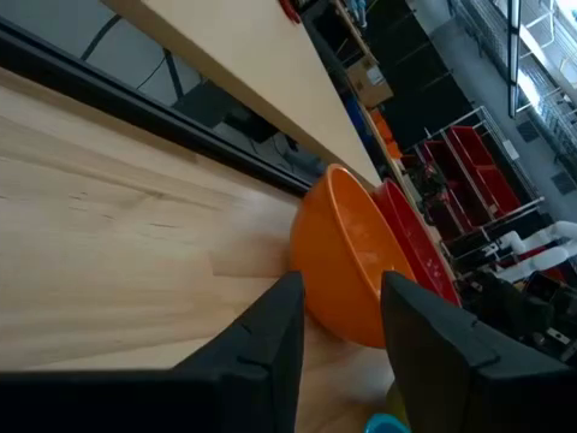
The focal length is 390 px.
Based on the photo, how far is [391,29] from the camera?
4546mm

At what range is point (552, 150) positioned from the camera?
3.95 metres

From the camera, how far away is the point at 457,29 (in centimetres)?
438.7

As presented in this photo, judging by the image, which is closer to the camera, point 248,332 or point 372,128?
point 248,332

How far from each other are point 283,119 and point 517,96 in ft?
14.56

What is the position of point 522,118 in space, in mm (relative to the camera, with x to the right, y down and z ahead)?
(2544, -1068, 4075)

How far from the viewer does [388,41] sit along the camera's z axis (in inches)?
178.52

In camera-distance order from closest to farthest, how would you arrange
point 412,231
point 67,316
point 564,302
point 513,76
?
point 67,316
point 564,302
point 412,231
point 513,76

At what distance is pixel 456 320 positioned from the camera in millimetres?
72

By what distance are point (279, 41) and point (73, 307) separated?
2.491 ft

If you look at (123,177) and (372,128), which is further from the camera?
(372,128)

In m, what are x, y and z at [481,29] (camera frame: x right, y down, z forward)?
(2.154, -2.089, 4.213)

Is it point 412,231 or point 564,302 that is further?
point 412,231

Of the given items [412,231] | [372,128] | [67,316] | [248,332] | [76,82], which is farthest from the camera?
[372,128]

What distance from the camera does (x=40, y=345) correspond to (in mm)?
181

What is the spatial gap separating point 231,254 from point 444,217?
142.13 inches

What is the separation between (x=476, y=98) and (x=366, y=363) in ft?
14.90

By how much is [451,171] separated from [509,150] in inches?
28.66

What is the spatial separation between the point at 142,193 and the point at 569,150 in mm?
4649

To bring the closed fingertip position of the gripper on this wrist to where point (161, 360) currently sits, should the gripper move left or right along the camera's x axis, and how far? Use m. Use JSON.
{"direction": "left", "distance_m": 0.091}

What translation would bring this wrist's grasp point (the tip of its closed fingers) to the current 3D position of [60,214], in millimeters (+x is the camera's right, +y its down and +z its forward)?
(-144, -21, 116)

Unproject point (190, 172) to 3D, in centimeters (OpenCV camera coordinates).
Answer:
(-8.9, -4.0, 36.0)

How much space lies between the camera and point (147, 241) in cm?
27.0

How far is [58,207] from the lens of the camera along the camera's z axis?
226 mm

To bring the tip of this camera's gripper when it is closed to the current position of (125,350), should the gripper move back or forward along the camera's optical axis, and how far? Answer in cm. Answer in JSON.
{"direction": "forward", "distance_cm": 10.6}

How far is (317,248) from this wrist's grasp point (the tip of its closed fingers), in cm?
24.1

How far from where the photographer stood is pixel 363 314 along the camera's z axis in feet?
1.09
